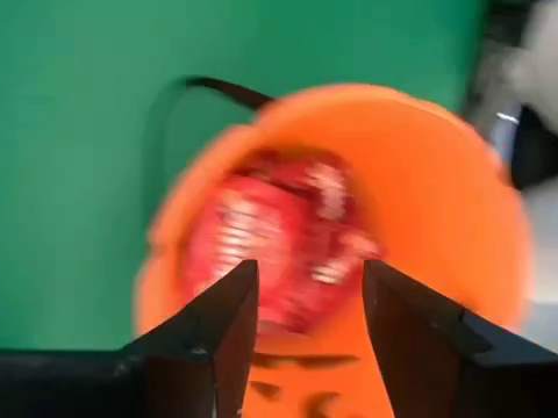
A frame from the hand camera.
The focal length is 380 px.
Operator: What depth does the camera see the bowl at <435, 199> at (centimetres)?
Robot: Approximately 19.9 cm.
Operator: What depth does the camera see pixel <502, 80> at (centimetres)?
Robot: Approximately 32.2 cm.
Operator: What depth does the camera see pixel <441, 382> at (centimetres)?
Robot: Approximately 6.2 cm.
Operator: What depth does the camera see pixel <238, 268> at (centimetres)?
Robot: Approximately 9.8 cm.
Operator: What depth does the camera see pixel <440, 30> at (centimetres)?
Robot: Approximately 31.8 cm.
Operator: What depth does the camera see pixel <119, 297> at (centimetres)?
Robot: Approximately 25.6 cm.
